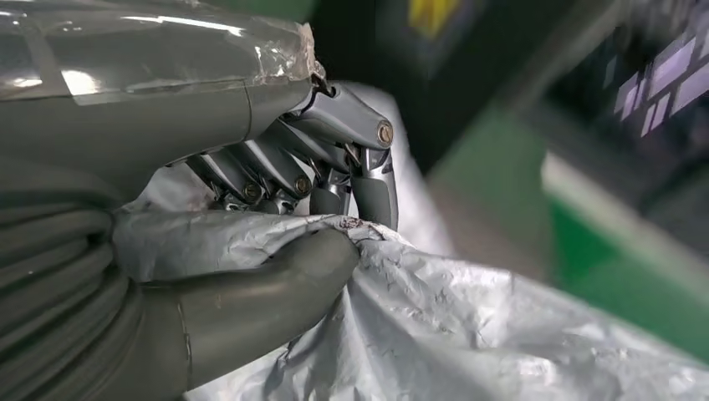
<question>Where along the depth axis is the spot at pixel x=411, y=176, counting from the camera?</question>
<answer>Roughly 31.2 centimetres</answer>
